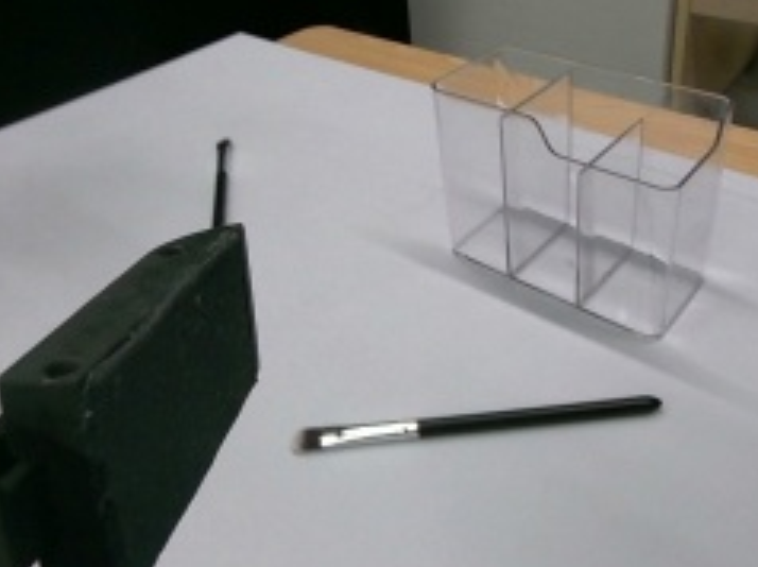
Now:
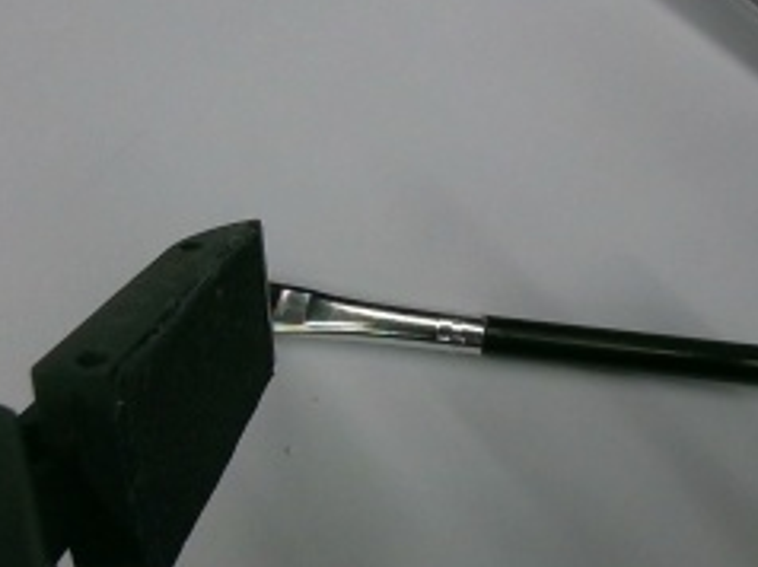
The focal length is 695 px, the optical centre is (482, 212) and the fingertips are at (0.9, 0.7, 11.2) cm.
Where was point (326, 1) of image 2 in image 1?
[320, 314]
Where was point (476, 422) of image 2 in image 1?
[421, 472]
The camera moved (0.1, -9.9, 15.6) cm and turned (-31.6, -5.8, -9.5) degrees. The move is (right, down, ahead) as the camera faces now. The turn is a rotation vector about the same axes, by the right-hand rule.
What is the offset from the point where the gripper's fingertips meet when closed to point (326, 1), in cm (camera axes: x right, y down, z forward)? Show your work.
In image 1: (320, 314)
Lens distortion: small
Corrected for the turn = (320, 314) rotated by (31.6, 5.8, 9.5) degrees = (402, -109)
Shift in y = -109 − 1 = -110 px
Pixels from centre = -109 − 212 = -321 px
Depth = (focal length × move down − pixels from centre × move ahead) / shift = (695 × (-9.9) − (-321) × 15.6) / (-110) = (-6880.5 − (-5007.6)) / (-110) = -1872.9 / (-110) = 17.0 cm
Right of the camera = (x − centre x) × depth / focal length = (326 − 482) × 17.0 / 695 = -3.8 cm
Down from the camera = (y − centre y) × depth / focal length = (1 − 212) × 17.0 / 695 = -5.2 cm
From the fingertips = (right, down, depth) − fingertips = (-3.8, -5.2, 17.0) − (0.9, 0.7, 11.2) = (-4.7, -5.9, 5.8) cm
Between the fingers? no
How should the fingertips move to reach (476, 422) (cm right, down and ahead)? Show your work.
In image 1: (421, 472)
Lens distortion: small
Corrected for the turn = (421, 472) rotated by (31.6, 5.8, 9.5) degrees = (486, 70)
Shift in y = 70 − 422 = -352 px
Pixels from centre = 70 − 212 = -142 px
Depth = (focal length × move down − pixels from centre × move ahead) / shift = (695 × (-9.9) − (-142) × 15.6) / (-352) = (-6880.5 − (-2215.2)) / (-352) = -4665.3 / (-352) = 13.3 cm
Right of the camera = (x − centre x) × depth / focal length = (476 − 482) × 13.3 / 695 = -0.1 cm
Down from the camera = (y − centre y) × depth / focal length = (422 − 212) × 13.3 / 695 = 4.0 cm
From the fingertips = (right, down, depth) − fingertips = (-0.1, 4.0, 13.3) − (0.9, 0.7, 11.2) = (-1.0, 3.3, 2.1) cm
Between the fingers? no
